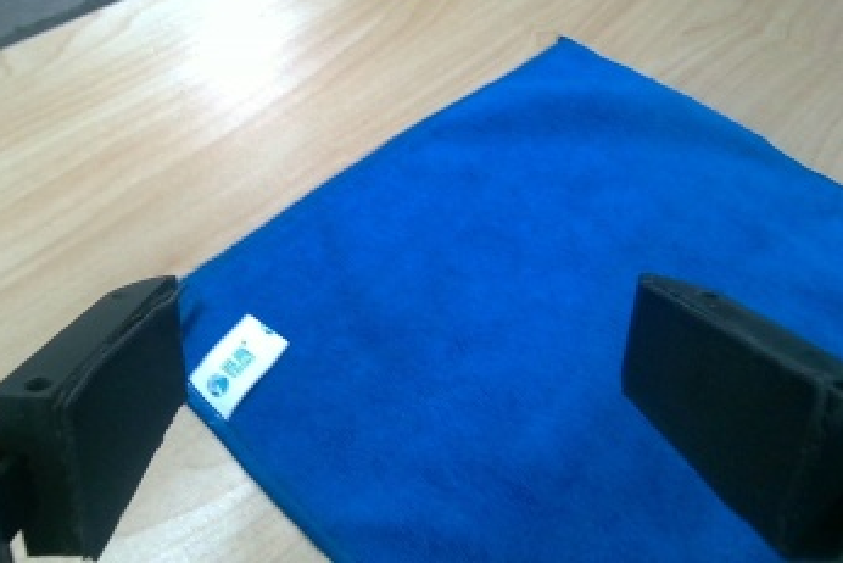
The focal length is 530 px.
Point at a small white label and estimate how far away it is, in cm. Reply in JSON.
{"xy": [247, 349], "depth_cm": 19.7}
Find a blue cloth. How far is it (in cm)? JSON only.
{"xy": [442, 435], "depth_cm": 18.6}
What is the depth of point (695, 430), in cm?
8.1
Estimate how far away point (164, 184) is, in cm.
23.7
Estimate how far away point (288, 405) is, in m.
0.187
